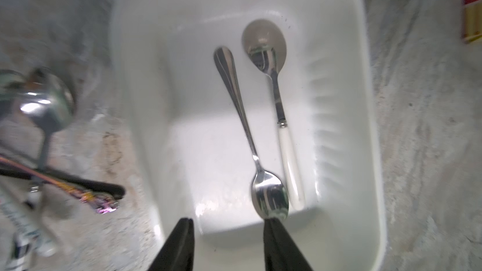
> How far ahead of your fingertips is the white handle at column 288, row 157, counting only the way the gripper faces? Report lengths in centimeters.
9.4cm
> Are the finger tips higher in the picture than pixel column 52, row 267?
yes
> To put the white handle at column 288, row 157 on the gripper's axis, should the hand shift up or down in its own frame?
down
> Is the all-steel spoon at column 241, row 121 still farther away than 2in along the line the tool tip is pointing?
yes
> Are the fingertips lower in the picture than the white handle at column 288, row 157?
yes
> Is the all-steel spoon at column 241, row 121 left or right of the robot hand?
right
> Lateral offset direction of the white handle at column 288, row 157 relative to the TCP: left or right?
right
